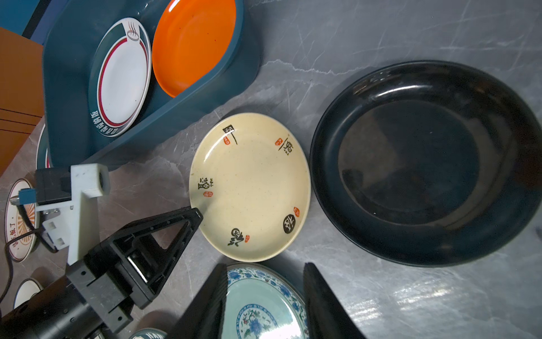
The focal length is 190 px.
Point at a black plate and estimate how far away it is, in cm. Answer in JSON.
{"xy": [426, 150], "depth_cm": 15.3}
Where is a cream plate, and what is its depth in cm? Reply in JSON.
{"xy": [249, 185], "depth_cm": 22.9}
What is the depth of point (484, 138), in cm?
13.5
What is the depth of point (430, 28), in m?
0.164
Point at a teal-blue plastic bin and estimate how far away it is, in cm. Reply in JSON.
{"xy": [78, 145], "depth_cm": 31.7}
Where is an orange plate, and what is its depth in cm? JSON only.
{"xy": [196, 25], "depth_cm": 26.4}
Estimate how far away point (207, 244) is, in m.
0.249
